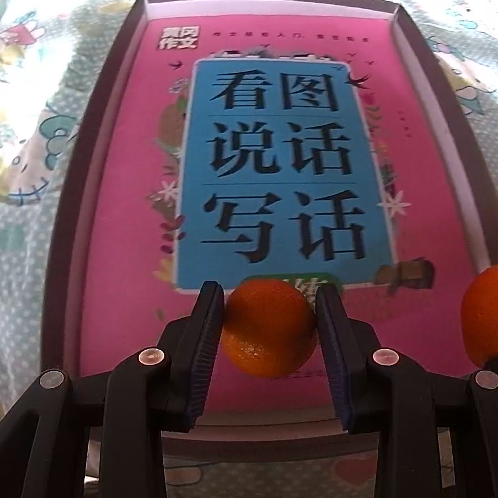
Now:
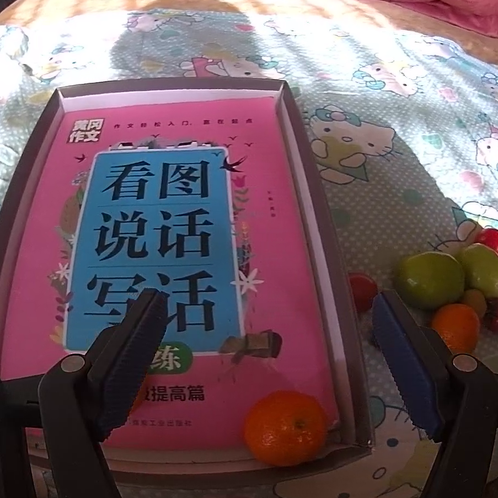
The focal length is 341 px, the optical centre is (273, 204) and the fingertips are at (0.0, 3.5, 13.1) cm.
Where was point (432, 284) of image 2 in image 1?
out of view
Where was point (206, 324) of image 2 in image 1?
[356, 251]
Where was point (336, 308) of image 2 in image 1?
[484, 236]
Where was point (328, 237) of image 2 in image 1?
[473, 160]
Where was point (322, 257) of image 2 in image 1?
[465, 182]
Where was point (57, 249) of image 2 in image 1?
[158, 164]
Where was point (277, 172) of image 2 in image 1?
[403, 93]
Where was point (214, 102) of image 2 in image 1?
[325, 18]
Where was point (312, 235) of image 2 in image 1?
[449, 160]
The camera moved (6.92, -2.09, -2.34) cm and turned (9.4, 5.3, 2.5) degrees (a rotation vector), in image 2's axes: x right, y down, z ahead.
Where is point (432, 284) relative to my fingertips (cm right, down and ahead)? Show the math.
In image 1: out of view, so can't triangulate
Estimated depth ≈ 20.9 cm
Right of the camera ≈ 10.8 cm
Down from the camera ≈ 5.4 cm
Offset = (right, down, depth) - fingertips = (10.8, 5.4, 20.9) - (0.0, 3.5, 13.1) = (10.8, 1.9, 7.8) cm
Between the fingers? no
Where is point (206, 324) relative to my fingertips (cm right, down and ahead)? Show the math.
In image 1: (356, 251)
Lens distortion: small
Corrected for the turn = (356, 251) rotated by (-9.4, -5.3, -2.5) degrees = (329, 305)
Parallax in x = 329 - 206 = 123 px
Pixels from centre = 329 - 273 = 56 px
Depth = (focal length × move right - pixels from centre × move ahead) / parallax = (341 × 6.92 - 56 × (-2.34)) / 123 = (2359.72 - (-131.04)) / 123 = 2490.76 / 123 = 20.3 cm
Right of the camera ≈ -4.2 cm
Down from the camera ≈ 7.5 cm
Offset = (right, down, depth) - fingertips = (-4.2, 7.5, 20.3) - (0.0, 3.5, 13.1) = (-4.2, 4.0, 7.2) cm
Between the fingers? no
